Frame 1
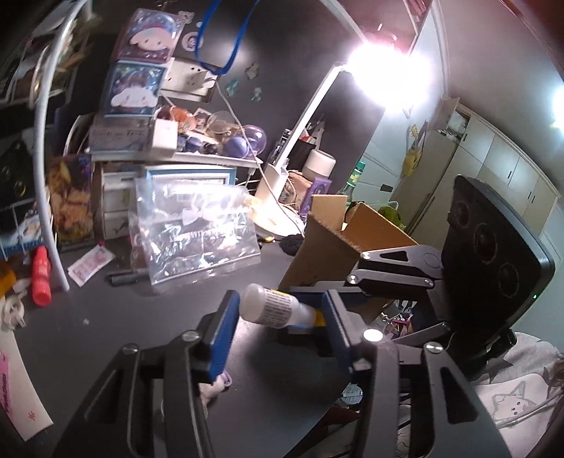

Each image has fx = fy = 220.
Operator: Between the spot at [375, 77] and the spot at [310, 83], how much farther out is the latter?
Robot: The depth gap between the spot at [375, 77] and the farther spot at [310, 83] is 20 centimeters.
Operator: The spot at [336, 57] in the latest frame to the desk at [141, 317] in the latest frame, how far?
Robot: A string stretched from the spot at [336, 57] in the latest frame to the desk at [141, 317] in the latest frame would measure 88 centimeters.
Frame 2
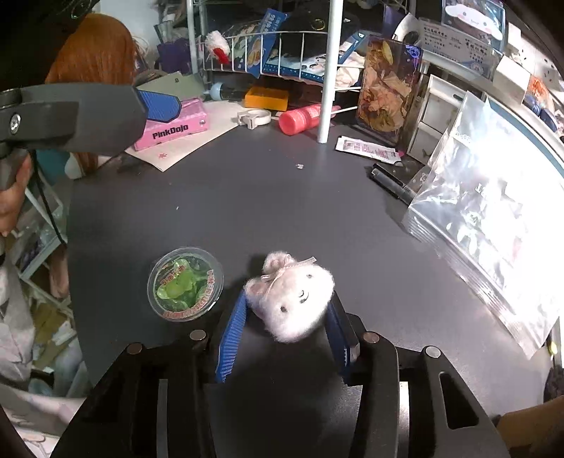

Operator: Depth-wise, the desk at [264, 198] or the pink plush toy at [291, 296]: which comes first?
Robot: Depth-wise, of the desk at [264, 198] and the pink plush toy at [291, 296], the nearer is the pink plush toy.
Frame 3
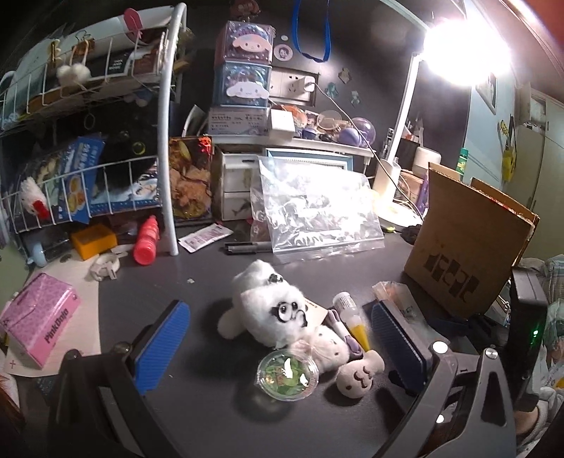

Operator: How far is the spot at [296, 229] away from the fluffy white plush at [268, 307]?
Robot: The spot at [296, 229] and the fluffy white plush at [268, 307] are 18 centimeters apart.
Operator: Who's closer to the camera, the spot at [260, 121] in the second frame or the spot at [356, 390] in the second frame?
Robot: For the spot at [260, 121] in the second frame versus the spot at [356, 390] in the second frame, closer to the camera is the spot at [356, 390] in the second frame.
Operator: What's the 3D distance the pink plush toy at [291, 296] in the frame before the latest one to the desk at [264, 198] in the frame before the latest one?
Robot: Between the pink plush toy at [291, 296] in the frame before the latest one and the desk at [264, 198] in the frame before the latest one, the distance is 11 centimeters.
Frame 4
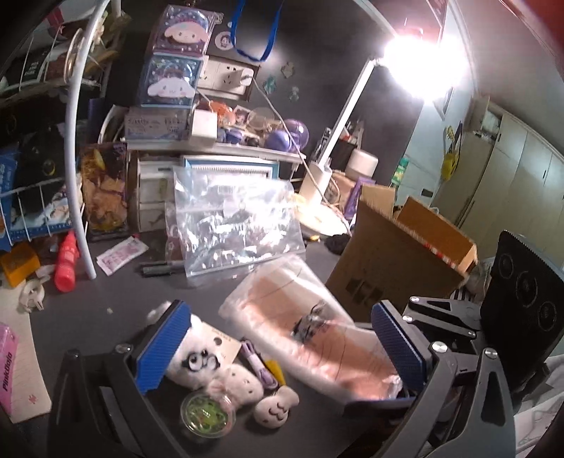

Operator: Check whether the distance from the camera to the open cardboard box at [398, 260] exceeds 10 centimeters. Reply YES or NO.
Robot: YES.
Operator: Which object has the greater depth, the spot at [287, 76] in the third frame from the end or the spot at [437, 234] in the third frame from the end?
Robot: Checking the spot at [287, 76] in the third frame from the end against the spot at [437, 234] in the third frame from the end, the farther from the camera turns out to be the spot at [287, 76] in the third frame from the end.
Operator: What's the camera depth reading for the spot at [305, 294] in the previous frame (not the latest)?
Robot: The range from the camera to the spot at [305, 294] in the previous frame (not the latest) is 25 centimeters.
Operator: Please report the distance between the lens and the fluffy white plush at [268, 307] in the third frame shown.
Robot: The range from the camera to the fluffy white plush at [268, 307] in the third frame shown is 16 centimeters.
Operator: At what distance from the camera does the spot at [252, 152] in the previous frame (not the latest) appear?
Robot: In camera coordinates, the spot at [252, 152] in the previous frame (not the latest) has a depth of 35 centimeters.
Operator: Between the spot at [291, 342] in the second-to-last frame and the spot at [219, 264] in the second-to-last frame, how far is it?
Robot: Straight-line distance, the spot at [219, 264] in the second-to-last frame to the spot at [291, 342] in the second-to-last frame: 16 centimeters.
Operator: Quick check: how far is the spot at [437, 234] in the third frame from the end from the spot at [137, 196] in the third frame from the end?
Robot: The actual distance between the spot at [437, 234] in the third frame from the end and the spot at [137, 196] in the third frame from the end is close to 29 centimeters.
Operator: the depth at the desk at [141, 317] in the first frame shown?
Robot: Measured from the camera, the desk at [141, 317] in the first frame shown is 23 centimeters away.
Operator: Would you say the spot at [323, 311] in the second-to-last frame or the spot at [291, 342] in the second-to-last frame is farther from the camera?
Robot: From the camera's viewpoint, the farther of the spot at [323, 311] in the second-to-last frame and the spot at [291, 342] in the second-to-last frame is the spot at [323, 311] in the second-to-last frame.
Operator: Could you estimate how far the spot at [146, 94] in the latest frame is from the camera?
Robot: As far as I can tell, the spot at [146, 94] in the latest frame is 21 centimeters from the camera.
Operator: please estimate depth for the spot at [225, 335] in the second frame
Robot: From the lens, the spot at [225, 335] in the second frame is about 8 centimeters away.
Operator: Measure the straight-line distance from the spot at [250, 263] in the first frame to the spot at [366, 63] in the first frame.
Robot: The distance of the spot at [250, 263] in the first frame from the spot at [366, 63] in the first frame is about 50 centimeters.
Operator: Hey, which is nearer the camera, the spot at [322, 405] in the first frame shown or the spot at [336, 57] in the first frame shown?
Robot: In the comparison between the spot at [322, 405] in the first frame shown and the spot at [336, 57] in the first frame shown, the closer to the camera is the spot at [322, 405] in the first frame shown.
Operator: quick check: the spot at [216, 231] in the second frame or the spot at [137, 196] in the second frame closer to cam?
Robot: Looking at the spot at [216, 231] in the second frame and the spot at [137, 196] in the second frame, what sits nearer the lens is the spot at [216, 231] in the second frame.
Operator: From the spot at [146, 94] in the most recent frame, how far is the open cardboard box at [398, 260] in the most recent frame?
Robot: As the crow flies, the spot at [146, 94] in the most recent frame to the open cardboard box at [398, 260] in the most recent frame is 40 centimeters.
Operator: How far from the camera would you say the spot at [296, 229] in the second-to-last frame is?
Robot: Relative to the camera, the spot at [296, 229] in the second-to-last frame sits at a depth of 32 centimeters.
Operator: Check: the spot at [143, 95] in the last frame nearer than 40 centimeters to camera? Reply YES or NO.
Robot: YES.
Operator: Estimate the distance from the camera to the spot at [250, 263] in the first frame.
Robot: Looking through the camera, the spot at [250, 263] in the first frame is about 41 centimeters away.
